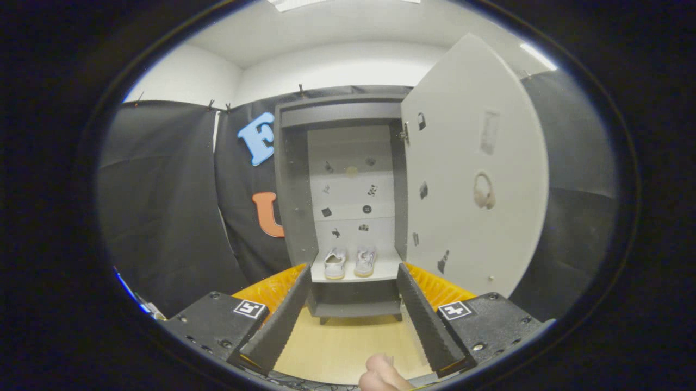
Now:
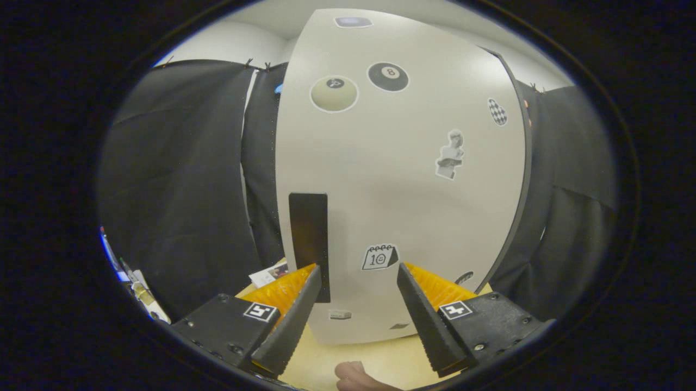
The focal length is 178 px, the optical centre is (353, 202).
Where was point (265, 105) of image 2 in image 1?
[230, 149]
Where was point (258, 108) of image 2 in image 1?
[225, 152]
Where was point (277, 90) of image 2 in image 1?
[240, 134]
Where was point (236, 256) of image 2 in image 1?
[228, 285]
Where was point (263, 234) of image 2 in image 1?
[247, 263]
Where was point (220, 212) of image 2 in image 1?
[208, 248]
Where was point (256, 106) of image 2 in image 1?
[223, 150]
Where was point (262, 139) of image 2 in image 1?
[233, 181]
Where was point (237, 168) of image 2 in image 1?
[216, 208]
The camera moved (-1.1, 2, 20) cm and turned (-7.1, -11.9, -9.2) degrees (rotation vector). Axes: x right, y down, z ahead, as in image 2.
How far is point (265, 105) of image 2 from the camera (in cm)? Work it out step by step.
In image 1: (230, 149)
Lens distortion: too large to triangulate
Depth: about 75.5 cm
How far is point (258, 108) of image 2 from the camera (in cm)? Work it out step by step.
In image 1: (225, 152)
Lens distortion: too large to triangulate
Depth: about 75.5 cm
